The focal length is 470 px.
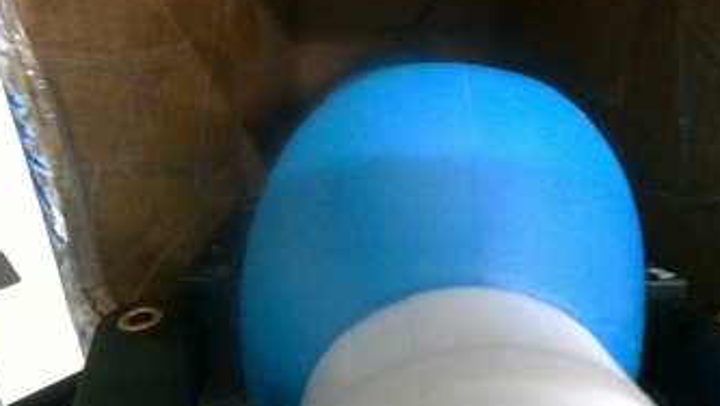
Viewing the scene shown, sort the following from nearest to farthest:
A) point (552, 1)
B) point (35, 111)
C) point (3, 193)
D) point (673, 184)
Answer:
point (35, 111)
point (673, 184)
point (552, 1)
point (3, 193)

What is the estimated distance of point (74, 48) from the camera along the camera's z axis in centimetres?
6.1

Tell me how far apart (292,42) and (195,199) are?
4.68 inches

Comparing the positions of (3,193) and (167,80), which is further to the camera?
(3,193)

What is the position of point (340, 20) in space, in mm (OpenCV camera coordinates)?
(-8, -79, 201)

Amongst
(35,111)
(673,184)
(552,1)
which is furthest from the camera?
(552,1)

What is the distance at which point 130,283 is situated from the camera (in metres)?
0.069

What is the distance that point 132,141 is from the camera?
0.239 feet

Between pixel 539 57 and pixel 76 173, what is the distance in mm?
147

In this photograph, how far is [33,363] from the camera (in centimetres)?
28.9

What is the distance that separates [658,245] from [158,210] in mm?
90

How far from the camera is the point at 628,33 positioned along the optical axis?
0.336 feet

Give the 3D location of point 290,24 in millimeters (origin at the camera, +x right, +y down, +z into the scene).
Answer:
(-28, -72, 188)

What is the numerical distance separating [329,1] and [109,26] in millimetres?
146

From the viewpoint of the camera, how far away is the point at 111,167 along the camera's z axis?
0.222 ft

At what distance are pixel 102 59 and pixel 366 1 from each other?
0.503 ft

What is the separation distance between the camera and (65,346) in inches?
11.12

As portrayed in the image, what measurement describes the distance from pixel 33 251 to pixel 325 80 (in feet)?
0.640

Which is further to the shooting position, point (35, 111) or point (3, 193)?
point (3, 193)

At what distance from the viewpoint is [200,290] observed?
0.257ft

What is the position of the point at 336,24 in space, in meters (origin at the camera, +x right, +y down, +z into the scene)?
(-0.010, -0.077, 0.202)

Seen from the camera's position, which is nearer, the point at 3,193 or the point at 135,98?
the point at 135,98

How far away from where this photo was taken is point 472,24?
200mm
